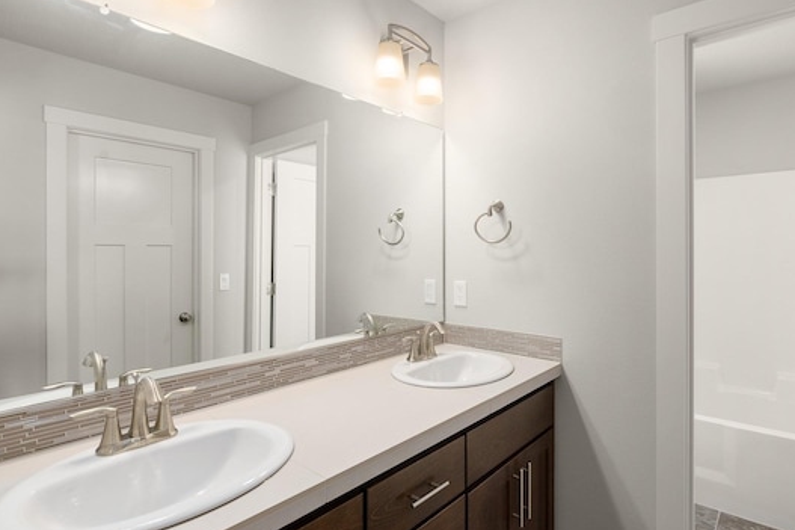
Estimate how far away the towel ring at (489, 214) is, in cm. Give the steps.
Edge pixels: (488, 205), (504, 242)
Real size ≈ 17.1 cm
Size in the image = √((504 − 488)² + (242 − 205)²) = 40 px
Focal length ≈ 430 px
Depth = focal length × real size ÷ size in the image = 430 × 17.1 ÷ 40 = 183.8 cm
